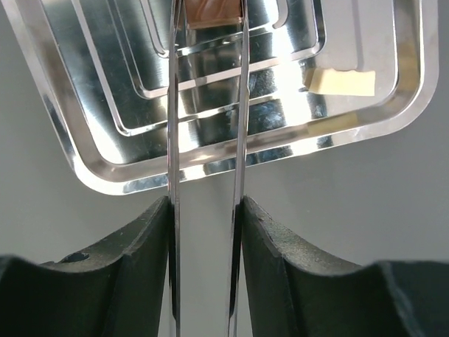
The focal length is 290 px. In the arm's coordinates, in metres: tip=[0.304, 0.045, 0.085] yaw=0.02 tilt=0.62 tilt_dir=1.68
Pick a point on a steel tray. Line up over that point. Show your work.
Steel tray: pixel (87, 138)
Where the gripper would land: (212, 167)
Offset right in the picture ~ -0.093 m
Offset up in the picture ~ 0.020 m
Picture right, in the arm's axes = (cos(yaw), sin(yaw)) = (cos(0.02), sin(0.02)) = (1.000, 0.020)
Picture up, in the arm's axes = (-sin(yaw), cos(yaw)) = (-0.020, 1.000)
Move = offset right * picture right + offset up * picture up = -0.093 * (1.000, 0.020) + 0.020 * (-0.020, 1.000) = (-0.093, 0.018) m
New position = tip + move = (0.304, 0.045) + (-0.093, 0.018) = (0.211, 0.063) m
Length of the move = sqrt((-0.093)**2 + 0.018**2) = 0.095 m
Lined up already (within 0.02 m)? 0.095 >= 0.02, so no
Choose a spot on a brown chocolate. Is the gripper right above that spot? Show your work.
Brown chocolate: pixel (211, 5)
Where the gripper would land: (212, 167)
Offset right in the picture ~ -0.001 m
Offset up in the picture ~ 0.106 m
Picture right, in the arm's axes = (cos(yaw), sin(yaw)) = (cos(0.02), sin(0.02)) = (1.000, 0.020)
Picture up, in the arm's axes = (-sin(yaw), cos(yaw)) = (-0.020, 1.000)
Move = offset right * picture right + offset up * picture up = -0.001 * (1.000, 0.020) + 0.106 * (-0.020, 1.000) = (-0.003, 0.106) m
New position = tip + move = (0.304, 0.045) + (-0.003, 0.106) = (0.301, 0.151) m
Length of the move = sqrt((-0.003)**2 + 0.106**2) = 0.106 m
Lined up (within 0.02 m)? 0.106 >= 0.02, so no
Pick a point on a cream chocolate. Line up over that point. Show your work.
Cream chocolate: pixel (340, 80)
Where the gripper would land: (212, 167)
Offset right in the picture ~ 0.081 m
Offset up in the picture ~ 0.061 m
Picture right, in the arm's axes = (cos(yaw), sin(yaw)) = (cos(0.02), sin(0.02)) = (1.000, 0.020)
Picture up, in the arm's axes = (-sin(yaw), cos(yaw)) = (-0.020, 1.000)
Move = offset right * picture right + offset up * picture up = 0.081 * (1.000, 0.020) + 0.061 * (-0.020, 1.000) = (0.080, 0.063) m
New position = tip + move = (0.304, 0.045) + (0.080, 0.063) = (0.384, 0.108) m
Length of the move = sqrt(0.080**2 + 0.063**2) = 0.102 m
Lined up already (within 0.02 m)? 0.102 >= 0.02, so no
